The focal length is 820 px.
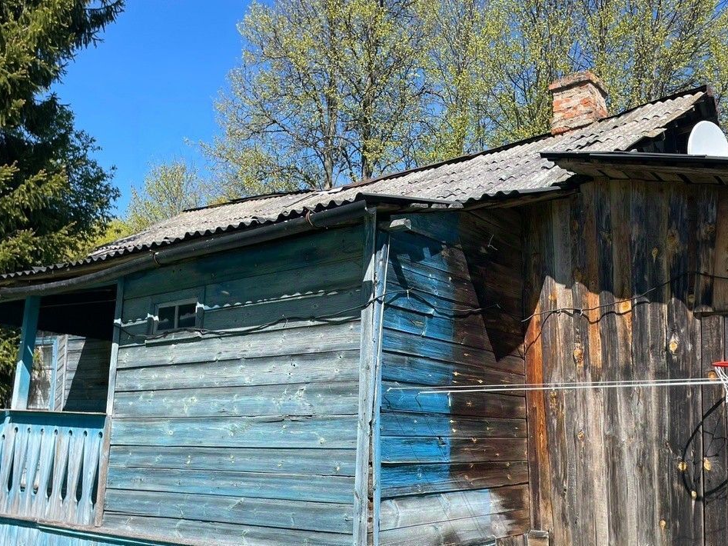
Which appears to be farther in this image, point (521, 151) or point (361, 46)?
point (361, 46)

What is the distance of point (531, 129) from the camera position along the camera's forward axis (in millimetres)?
23198

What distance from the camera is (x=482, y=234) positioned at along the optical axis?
288 inches

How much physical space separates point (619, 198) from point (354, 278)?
2.42m

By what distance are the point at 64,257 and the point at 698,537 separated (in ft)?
36.7

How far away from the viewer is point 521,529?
7260 mm

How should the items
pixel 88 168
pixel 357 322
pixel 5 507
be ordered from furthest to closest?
1. pixel 88 168
2. pixel 5 507
3. pixel 357 322

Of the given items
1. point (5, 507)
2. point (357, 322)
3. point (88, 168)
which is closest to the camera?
point (357, 322)

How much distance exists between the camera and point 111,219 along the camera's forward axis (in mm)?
15638

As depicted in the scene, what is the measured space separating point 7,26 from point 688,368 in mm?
12299

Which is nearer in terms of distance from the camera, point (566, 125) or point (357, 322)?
point (357, 322)

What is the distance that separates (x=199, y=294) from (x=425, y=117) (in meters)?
19.0

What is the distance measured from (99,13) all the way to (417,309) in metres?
11.4

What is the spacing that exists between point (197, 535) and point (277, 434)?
1331 millimetres

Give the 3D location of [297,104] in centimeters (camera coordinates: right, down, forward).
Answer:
(-209, -527, 2581)

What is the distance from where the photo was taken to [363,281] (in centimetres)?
630

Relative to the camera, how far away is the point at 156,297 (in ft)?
26.9

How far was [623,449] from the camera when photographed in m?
6.70

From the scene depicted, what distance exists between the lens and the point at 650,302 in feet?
21.9

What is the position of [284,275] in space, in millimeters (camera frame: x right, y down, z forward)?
(-674, 23, 7046)

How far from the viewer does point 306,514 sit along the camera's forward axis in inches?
254

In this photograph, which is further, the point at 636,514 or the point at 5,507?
the point at 5,507

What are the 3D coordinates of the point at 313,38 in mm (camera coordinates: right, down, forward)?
(-1562, -7252, 25472)
